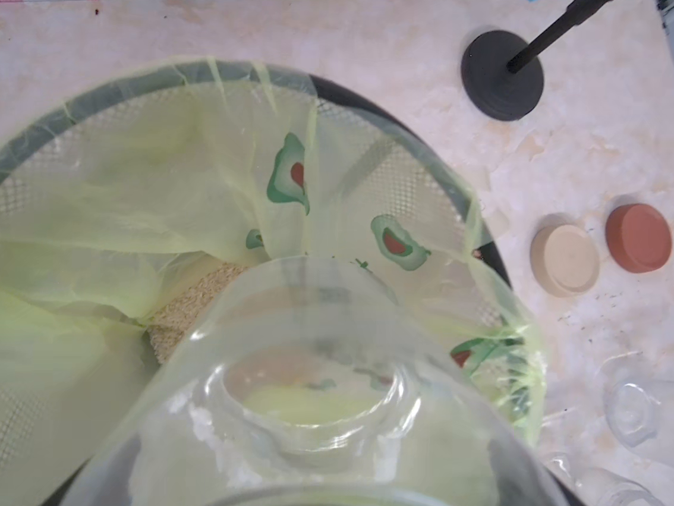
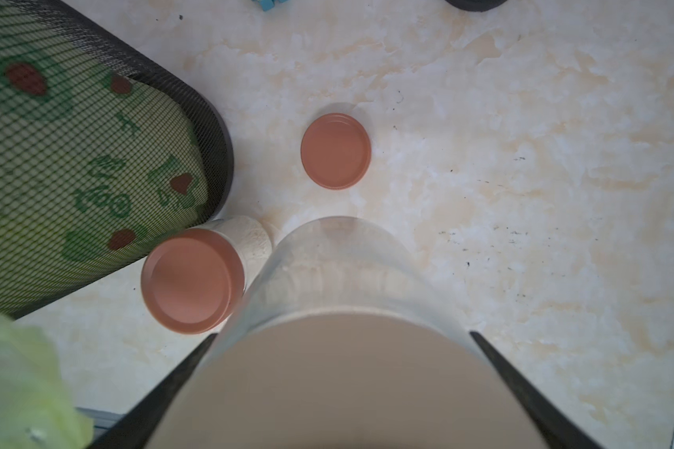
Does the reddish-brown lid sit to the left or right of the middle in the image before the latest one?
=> Right
